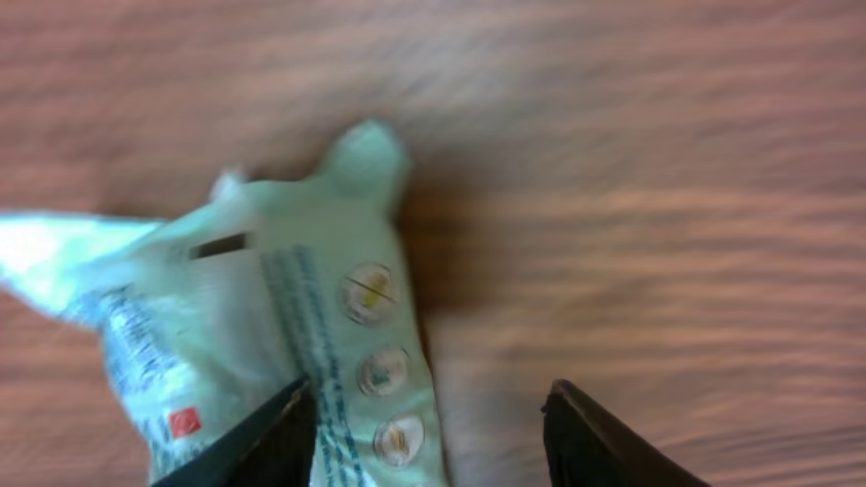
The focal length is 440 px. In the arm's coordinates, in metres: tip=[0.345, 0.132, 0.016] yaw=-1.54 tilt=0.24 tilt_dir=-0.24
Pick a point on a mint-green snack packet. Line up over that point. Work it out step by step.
Mint-green snack packet: pixel (238, 298)
Where the gripper would land: (422, 352)
Error right in the image ≈ -0.036 m
Error up in the image ≈ 0.026 m
Image right, in the arm's axes = (cos(yaw), sin(yaw)) = (cos(-1.54), sin(-1.54)) = (0.031, -1.000)
Image up, in the arm's axes = (-sin(yaw), cos(yaw)) = (1.000, 0.031)
Move = error right × image right + error up × image up = -0.036 × (0.031, -1.000) + 0.026 × (1.000, 0.031) = (0.025, 0.037) m
Goal = tip + move = (0.345, 0.132) + (0.025, 0.037) = (0.370, 0.169) m
Length of the move = √(0.025² + 0.037²) = 0.045 m
Lined up before moving (within 0.02 m)? 0.045 ≥ 0.02, so no
